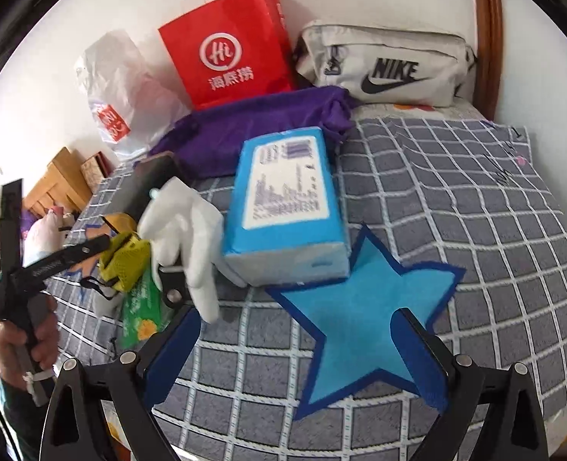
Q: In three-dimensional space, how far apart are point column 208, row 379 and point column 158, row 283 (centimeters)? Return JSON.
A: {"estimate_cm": 9.2}
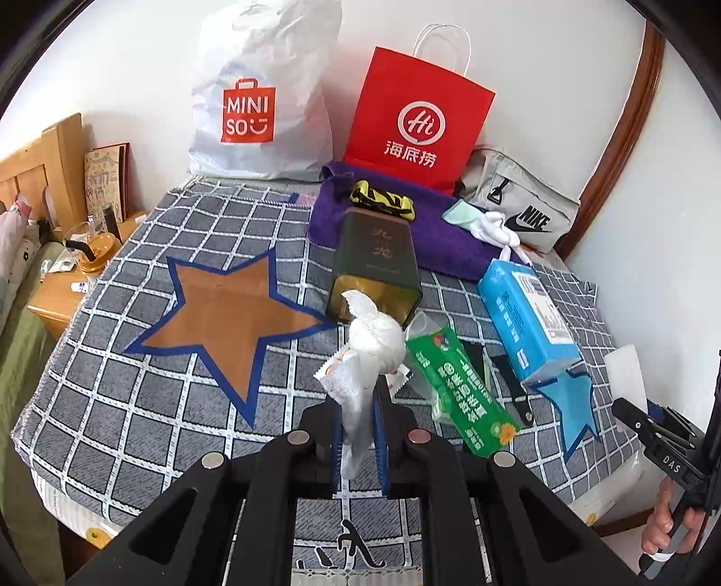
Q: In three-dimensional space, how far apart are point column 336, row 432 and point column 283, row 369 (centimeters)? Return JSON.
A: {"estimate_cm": 15.0}
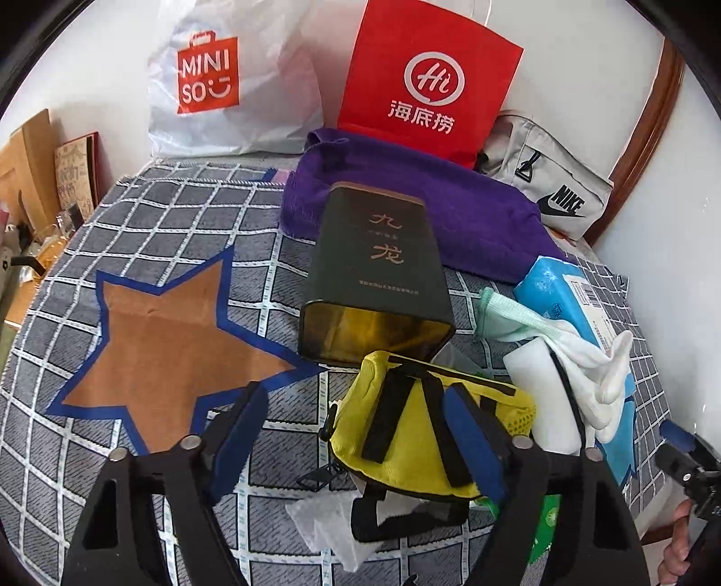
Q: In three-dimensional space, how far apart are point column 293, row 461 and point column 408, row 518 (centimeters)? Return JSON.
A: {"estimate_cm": 6.9}
